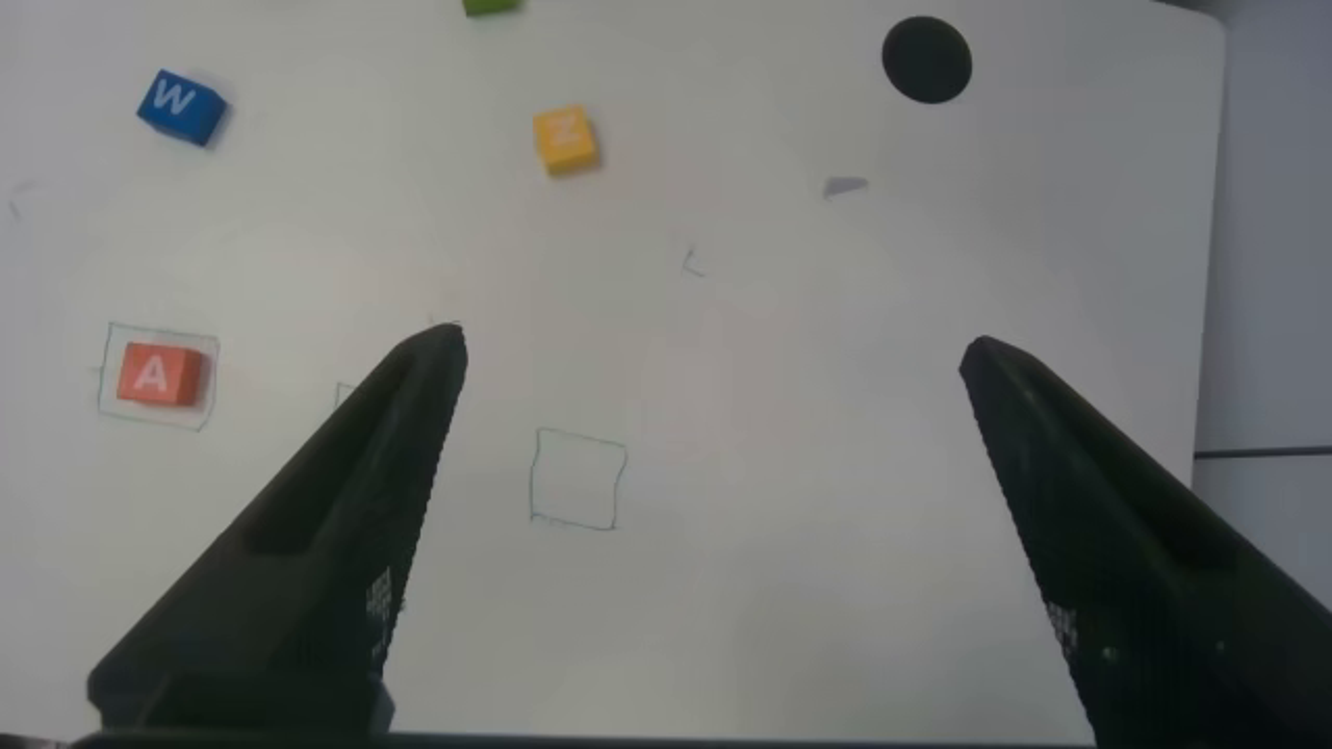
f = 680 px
In the image, which direction should the square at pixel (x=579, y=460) be nudged to increase its distance from the block at pixel (x=182, y=107), left or right? -> Right
Knock the block at pixel (x=182, y=107) into the square: which way does the square go on camera, left or right? -> Right
